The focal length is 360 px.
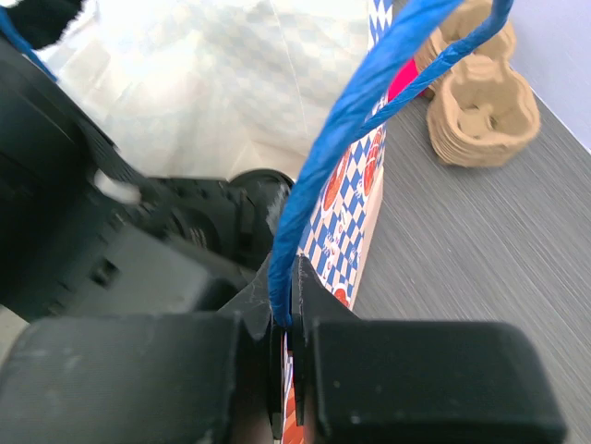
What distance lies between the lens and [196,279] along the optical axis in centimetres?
12.4

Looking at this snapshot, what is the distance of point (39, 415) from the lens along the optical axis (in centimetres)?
2.9

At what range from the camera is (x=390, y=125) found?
50.5 centimetres

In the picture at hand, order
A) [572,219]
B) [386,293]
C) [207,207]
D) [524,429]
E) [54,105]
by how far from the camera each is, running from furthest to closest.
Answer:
[572,219] → [386,293] → [207,207] → [54,105] → [524,429]

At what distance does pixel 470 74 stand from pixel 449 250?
21.3 cm

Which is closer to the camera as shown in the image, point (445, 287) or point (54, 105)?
point (54, 105)

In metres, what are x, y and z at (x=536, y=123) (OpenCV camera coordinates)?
(0.268, -0.110, 0.402)

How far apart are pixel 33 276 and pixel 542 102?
25.30 inches

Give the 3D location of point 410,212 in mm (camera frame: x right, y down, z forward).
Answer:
(146, -12, 465)

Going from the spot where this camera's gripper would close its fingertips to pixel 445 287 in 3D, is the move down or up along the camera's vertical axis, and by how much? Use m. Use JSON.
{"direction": "down", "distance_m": 0.061}

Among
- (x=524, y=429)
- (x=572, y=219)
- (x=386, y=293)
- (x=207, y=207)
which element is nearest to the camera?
(x=524, y=429)

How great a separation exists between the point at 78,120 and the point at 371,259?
366mm

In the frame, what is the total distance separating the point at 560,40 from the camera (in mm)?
471

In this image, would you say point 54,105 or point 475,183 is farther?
point 475,183

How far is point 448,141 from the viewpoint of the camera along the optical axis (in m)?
0.420

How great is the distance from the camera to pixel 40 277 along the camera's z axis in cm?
13.3

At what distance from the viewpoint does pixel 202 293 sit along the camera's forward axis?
0.403ft

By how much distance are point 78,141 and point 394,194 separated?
1.308ft

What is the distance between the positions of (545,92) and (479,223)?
0.236 m

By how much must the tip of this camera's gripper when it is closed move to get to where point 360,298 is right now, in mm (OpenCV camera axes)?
(78, 72, 277)

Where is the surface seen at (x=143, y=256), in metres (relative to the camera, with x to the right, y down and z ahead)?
(-0.056, 0.013, 0.132)

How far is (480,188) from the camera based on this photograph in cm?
48.2

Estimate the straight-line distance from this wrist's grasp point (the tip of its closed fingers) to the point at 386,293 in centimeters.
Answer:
30.8

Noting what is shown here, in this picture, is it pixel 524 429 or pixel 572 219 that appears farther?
pixel 572 219

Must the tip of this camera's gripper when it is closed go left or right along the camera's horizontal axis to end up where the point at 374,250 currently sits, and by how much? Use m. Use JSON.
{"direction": "right", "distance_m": 0.098}

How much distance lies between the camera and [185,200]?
0.246 metres

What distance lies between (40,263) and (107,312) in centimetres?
3.2
